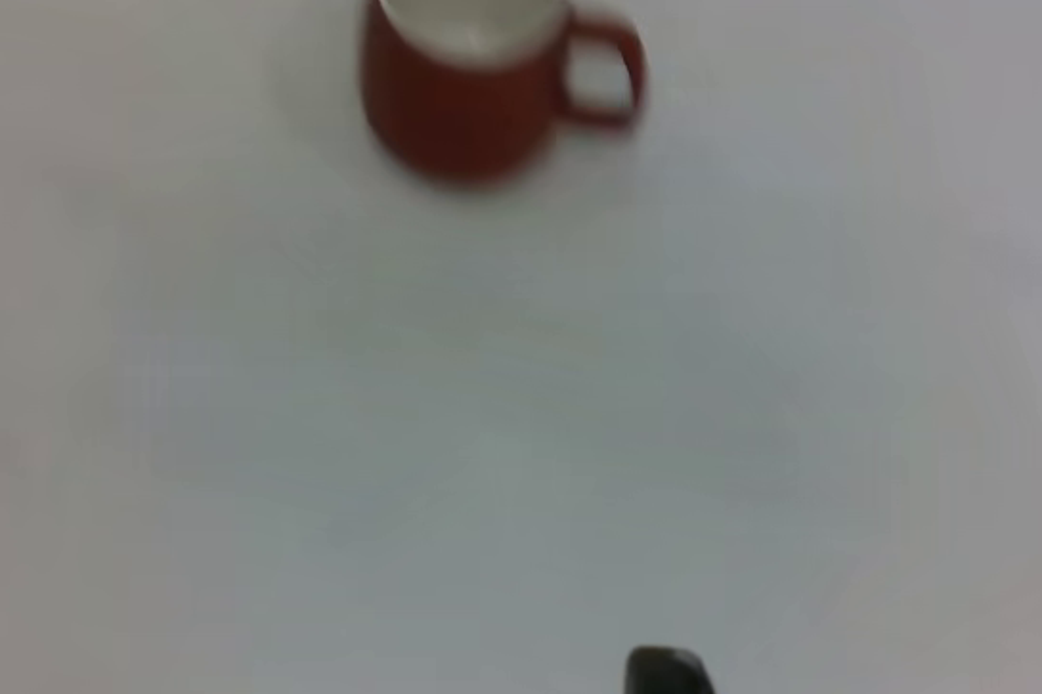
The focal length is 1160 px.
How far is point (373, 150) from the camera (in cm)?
51.8
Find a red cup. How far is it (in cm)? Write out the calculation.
Position in the image: (471, 98)
Endpoints: (360, 65), (645, 65)
Size in the image = 645 - 360 = 285 px
True size ≈ 11.8 cm
Distance = focal length · true size / size in the image = 1160 · 11.8 / 285 = 48.0 cm
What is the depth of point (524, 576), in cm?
44.8
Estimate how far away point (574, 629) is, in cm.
44.1
